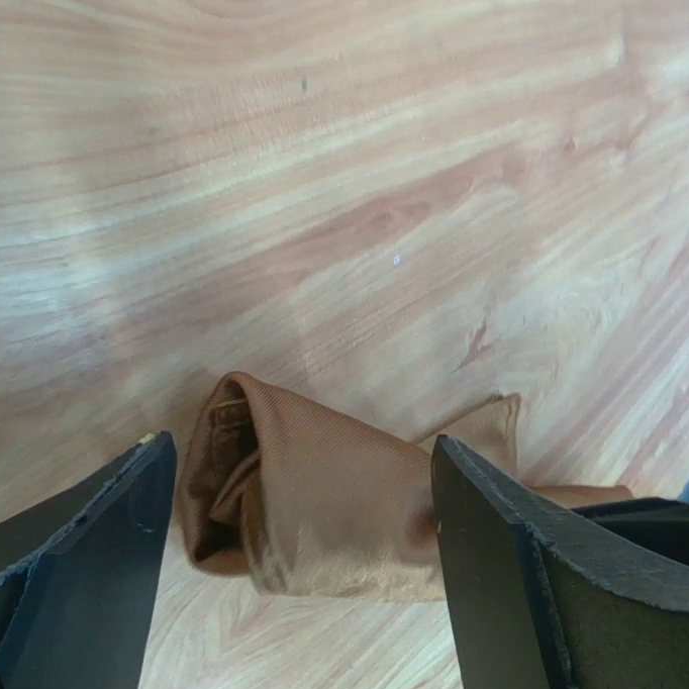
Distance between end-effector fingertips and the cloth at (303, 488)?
The gap is 2.4 cm.
